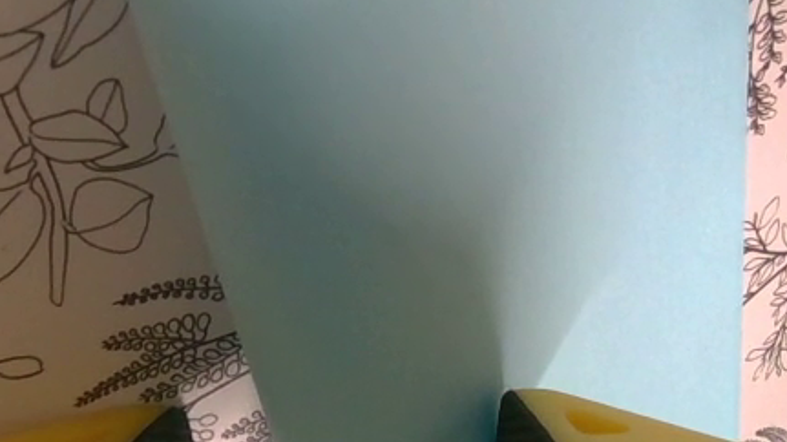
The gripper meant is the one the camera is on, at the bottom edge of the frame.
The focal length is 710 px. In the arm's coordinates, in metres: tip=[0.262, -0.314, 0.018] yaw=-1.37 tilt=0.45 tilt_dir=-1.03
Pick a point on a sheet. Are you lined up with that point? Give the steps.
Sheet: pixel (464, 52)
Where the gripper would land: (321, 400)
Error right in the picture ≈ 0.020 m
Error up in the picture ≈ 0.046 m
Picture right, in the arm's axes = (cos(yaw), sin(yaw)) = (cos(-1.37), sin(-1.37)) = (0.199, -0.980)
Picture up, in the arm's axes = (-sin(yaw), cos(yaw)) = (0.980, 0.199)
Move = error right · picture right + error up · picture up = 0.020 · (0.199, -0.980) + 0.046 · (0.980, 0.199) = (0.049, -0.010) m
New position = tip + move = (0.262, -0.314) + (0.049, -0.010) = (0.311, -0.324) m
Distance to move = √(0.049² + (-0.010)²) = 0.050 m
Lined up (within 0.02 m)? 0.050 ≥ 0.02, so no
